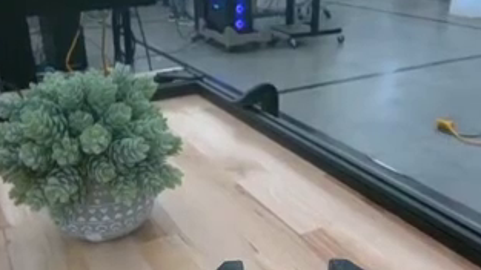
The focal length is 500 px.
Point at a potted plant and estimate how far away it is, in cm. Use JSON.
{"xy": [80, 143], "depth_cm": 35.4}
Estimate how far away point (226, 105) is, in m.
0.73
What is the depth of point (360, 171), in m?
0.52
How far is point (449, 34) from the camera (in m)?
4.62
